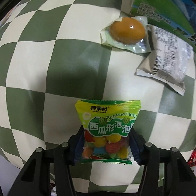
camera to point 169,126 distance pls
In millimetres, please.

120 millimetres

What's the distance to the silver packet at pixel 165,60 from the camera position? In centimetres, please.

8.6 centimetres

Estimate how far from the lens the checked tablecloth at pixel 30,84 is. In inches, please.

4.4 inches

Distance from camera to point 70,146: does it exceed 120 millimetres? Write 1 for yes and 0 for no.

0

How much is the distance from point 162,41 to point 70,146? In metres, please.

0.166 metres

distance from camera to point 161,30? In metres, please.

0.079 metres

